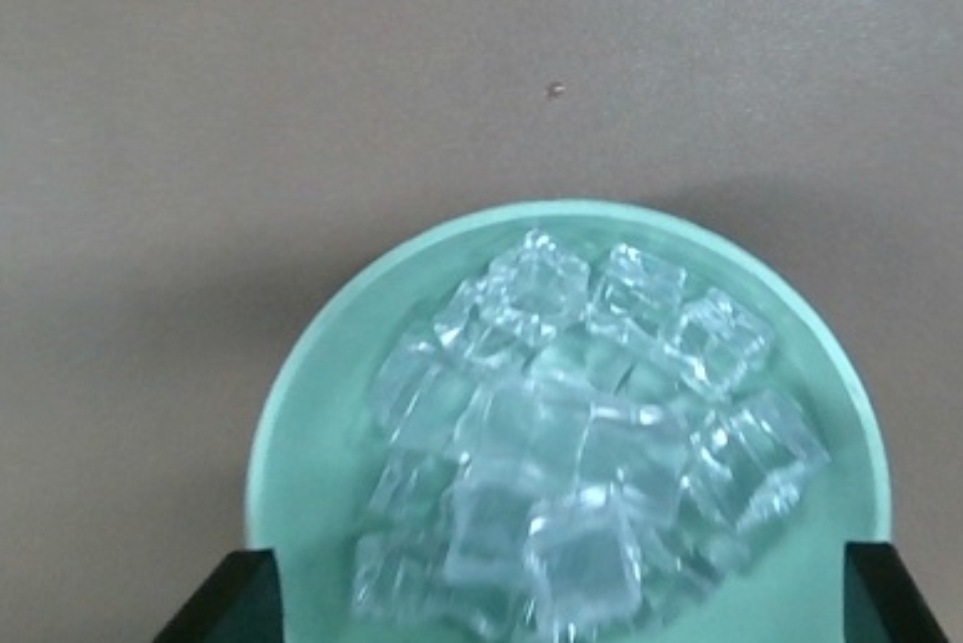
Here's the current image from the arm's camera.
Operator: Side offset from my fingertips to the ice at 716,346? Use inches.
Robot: right: 1.2 inches
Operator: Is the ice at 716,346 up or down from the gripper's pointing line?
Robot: up
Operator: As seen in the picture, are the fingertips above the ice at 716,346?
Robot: no
